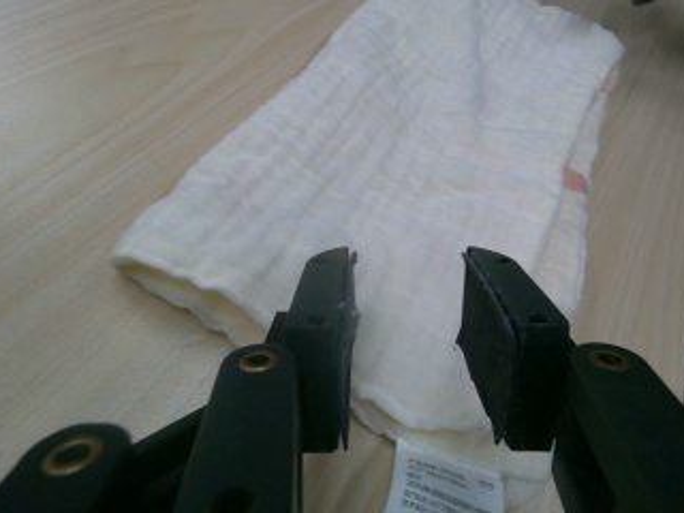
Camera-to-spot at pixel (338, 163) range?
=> about 0.178 m
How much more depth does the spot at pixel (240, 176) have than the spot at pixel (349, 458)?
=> about 0.035 m
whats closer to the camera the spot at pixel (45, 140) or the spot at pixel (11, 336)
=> the spot at pixel (11, 336)
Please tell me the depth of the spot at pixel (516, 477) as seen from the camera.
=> about 0.133 m
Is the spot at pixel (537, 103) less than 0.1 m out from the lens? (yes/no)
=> no
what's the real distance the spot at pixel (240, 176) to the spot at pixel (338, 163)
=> about 0.038 m
